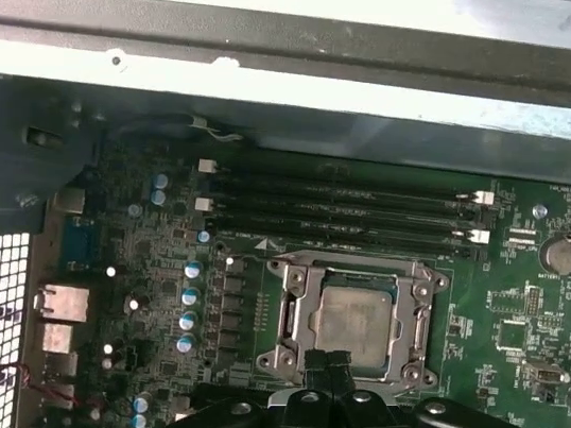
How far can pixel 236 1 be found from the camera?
25.7 cm

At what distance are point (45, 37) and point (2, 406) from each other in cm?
18.4

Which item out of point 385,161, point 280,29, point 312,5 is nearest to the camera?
point 280,29

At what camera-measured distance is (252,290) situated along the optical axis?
0.238 m

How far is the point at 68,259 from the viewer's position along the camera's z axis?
22.9 cm

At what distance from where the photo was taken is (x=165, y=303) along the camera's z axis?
239 millimetres

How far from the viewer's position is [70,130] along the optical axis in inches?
6.78

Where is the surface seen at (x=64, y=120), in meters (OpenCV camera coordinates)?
(-0.086, -0.036, 0.165)

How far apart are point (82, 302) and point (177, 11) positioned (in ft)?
0.559

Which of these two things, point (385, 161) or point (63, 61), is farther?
point (385, 161)

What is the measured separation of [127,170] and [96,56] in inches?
6.21

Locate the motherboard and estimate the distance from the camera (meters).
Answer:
(514, 298), 0.235 meters

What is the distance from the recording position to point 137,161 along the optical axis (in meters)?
0.237

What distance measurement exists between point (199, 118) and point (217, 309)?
0.353 feet

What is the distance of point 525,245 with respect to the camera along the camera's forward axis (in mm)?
234

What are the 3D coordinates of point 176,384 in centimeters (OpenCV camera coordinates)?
(-6.1, 9.6, 24.0)

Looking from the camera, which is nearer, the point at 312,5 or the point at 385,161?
the point at 385,161

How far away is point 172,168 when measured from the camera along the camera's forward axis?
0.777 feet
